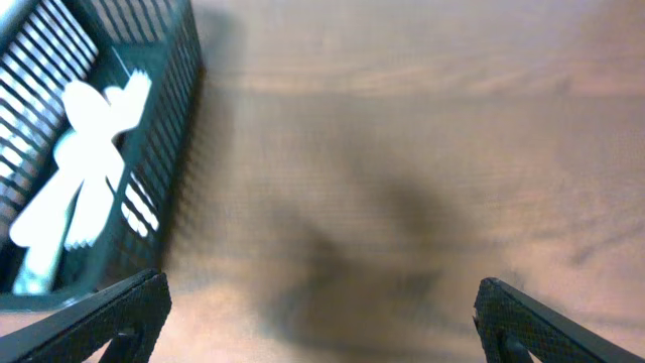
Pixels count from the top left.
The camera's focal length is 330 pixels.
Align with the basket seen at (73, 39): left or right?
Left
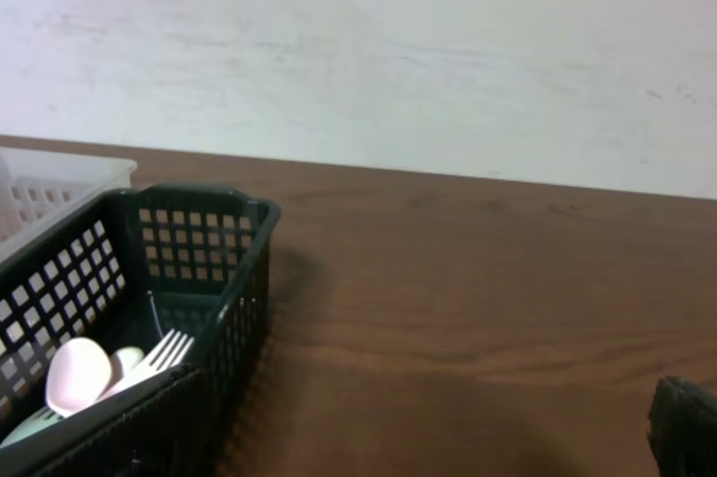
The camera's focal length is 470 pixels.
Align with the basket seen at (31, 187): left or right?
Left
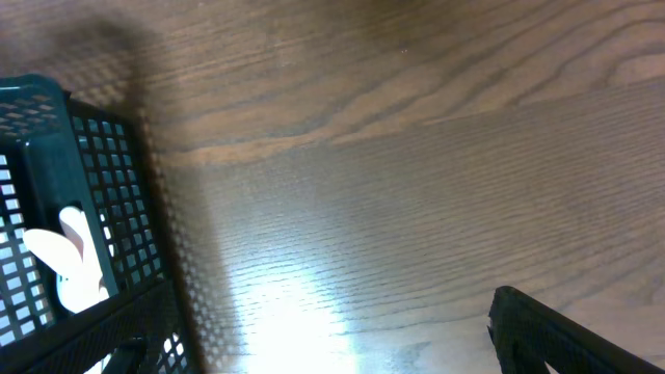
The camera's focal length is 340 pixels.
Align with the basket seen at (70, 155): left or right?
Left
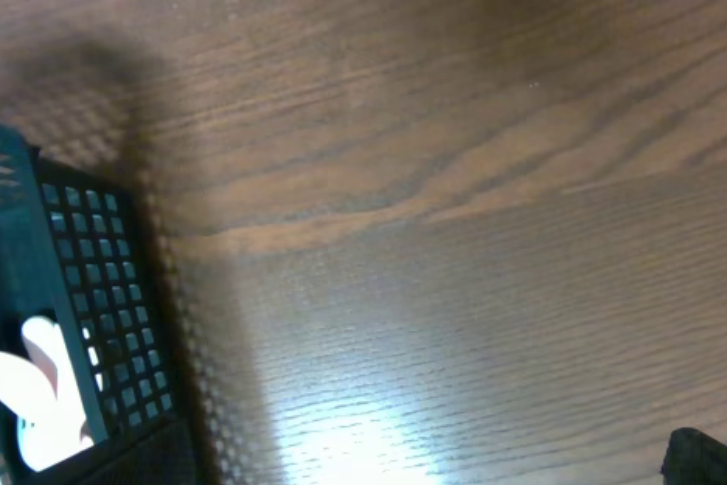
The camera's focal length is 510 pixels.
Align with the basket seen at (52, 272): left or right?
Left
